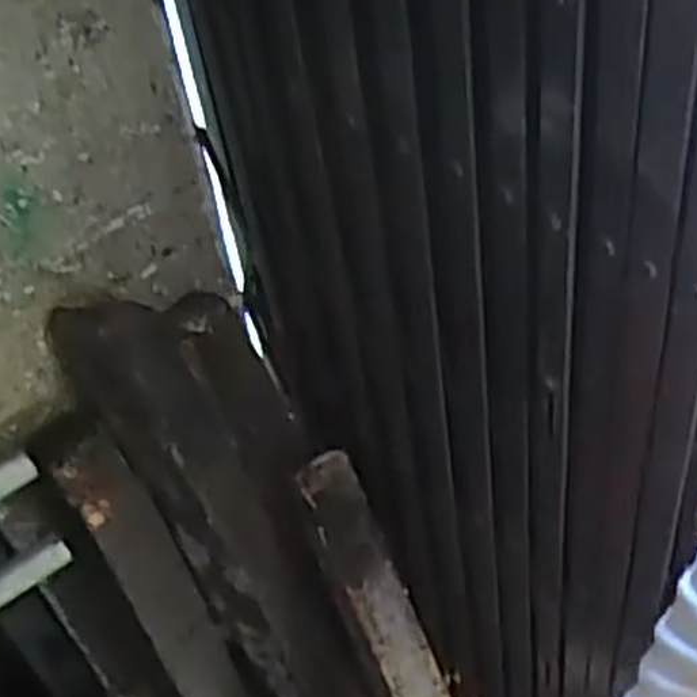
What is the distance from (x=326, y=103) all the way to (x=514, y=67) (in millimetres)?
208

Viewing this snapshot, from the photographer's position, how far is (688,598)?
31.4 centimetres

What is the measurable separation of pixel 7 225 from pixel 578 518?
51.4 cm

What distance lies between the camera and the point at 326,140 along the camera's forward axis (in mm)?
787

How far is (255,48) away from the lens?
797 millimetres

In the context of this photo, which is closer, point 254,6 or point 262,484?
point 254,6

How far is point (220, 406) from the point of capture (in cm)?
100.2

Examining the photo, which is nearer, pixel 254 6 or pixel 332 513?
pixel 254 6

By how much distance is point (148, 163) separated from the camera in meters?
0.94

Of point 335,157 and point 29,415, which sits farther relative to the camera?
point 29,415

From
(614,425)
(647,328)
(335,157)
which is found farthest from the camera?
(335,157)

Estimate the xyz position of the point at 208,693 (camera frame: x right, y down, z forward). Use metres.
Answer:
(-0.144, 0.355, 1.086)

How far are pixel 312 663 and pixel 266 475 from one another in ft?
0.74

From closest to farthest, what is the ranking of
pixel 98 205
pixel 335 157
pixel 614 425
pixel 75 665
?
pixel 614 425 → pixel 335 157 → pixel 98 205 → pixel 75 665

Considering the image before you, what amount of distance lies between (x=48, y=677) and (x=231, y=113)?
27.76 inches

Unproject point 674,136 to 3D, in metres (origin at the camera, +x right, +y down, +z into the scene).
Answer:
(0.164, -0.107, 0.524)

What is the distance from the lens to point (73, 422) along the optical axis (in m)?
1.02

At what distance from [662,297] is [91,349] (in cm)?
52.1

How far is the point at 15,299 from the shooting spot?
0.91 meters

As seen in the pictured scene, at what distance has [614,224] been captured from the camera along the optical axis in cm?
58.4

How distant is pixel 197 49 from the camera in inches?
36.02

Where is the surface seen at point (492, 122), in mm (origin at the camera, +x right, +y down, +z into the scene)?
(87, -136, 635)

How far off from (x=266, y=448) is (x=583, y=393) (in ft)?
1.32
